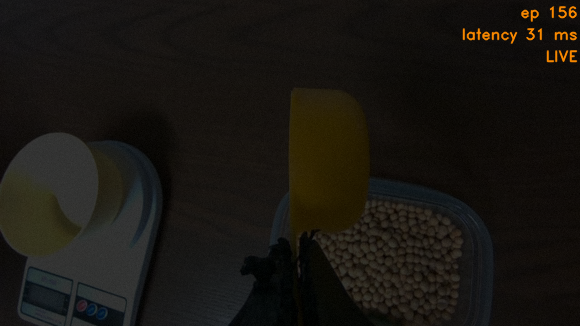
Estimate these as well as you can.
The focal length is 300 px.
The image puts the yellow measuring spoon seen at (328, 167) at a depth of 9.4 centimetres.
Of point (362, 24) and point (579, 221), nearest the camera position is point (579, 221).
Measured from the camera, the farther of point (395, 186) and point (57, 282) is point (57, 282).
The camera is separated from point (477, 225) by 20.7 centimetres.
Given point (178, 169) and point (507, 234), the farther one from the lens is point (178, 169).
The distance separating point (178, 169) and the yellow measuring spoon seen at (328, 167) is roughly 29.0 centimetres.
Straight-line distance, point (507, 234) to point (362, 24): 26.0 centimetres.
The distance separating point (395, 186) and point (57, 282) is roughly 37.7 centimetres.
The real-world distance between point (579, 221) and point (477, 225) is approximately 12.9 centimetres.
